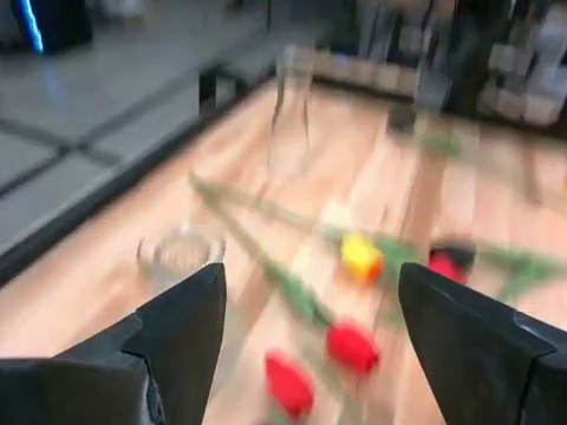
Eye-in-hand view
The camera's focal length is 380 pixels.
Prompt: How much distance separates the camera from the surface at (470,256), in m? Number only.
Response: 0.396

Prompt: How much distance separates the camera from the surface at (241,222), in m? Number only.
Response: 0.451

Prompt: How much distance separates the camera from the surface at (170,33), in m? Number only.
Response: 3.785

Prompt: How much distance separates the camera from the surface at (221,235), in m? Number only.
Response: 0.430

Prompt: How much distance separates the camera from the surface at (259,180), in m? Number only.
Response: 0.519

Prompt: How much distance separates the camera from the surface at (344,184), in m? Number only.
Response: 0.525

